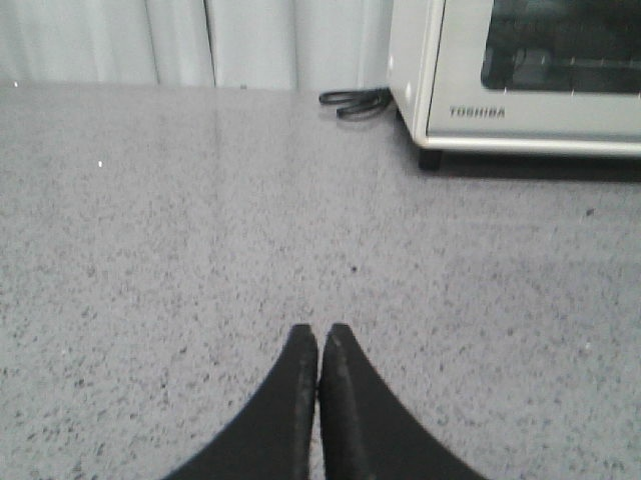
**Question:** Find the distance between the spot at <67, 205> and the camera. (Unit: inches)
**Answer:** ~13.2 inches

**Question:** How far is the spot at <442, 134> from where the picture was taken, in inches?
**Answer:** ~14.5 inches

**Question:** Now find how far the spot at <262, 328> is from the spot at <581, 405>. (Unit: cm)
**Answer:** ~13.5 centimeters

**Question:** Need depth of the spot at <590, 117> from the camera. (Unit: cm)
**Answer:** ~36.2 centimeters

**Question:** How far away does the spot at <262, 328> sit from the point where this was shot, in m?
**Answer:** ~0.230 meters

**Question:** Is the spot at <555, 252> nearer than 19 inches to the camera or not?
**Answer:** yes

